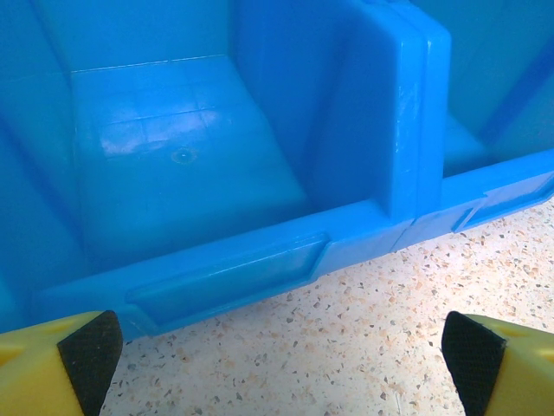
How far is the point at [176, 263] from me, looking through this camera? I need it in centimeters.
Around 11.5 centimetres.
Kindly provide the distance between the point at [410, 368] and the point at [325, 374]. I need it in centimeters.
Around 4.1 centimetres.
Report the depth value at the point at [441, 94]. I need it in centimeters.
Around 12.2 centimetres.
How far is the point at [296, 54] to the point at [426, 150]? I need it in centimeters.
Around 9.4 centimetres.
